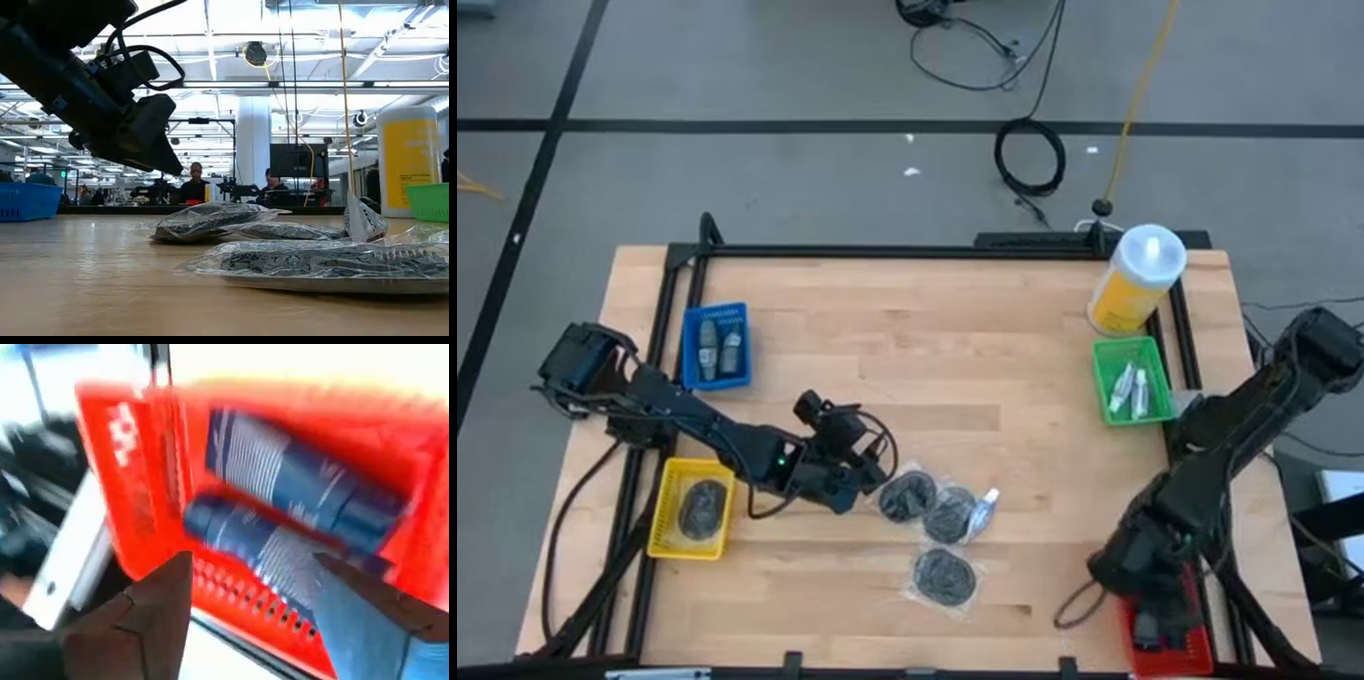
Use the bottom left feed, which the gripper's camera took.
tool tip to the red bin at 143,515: 8.1cm
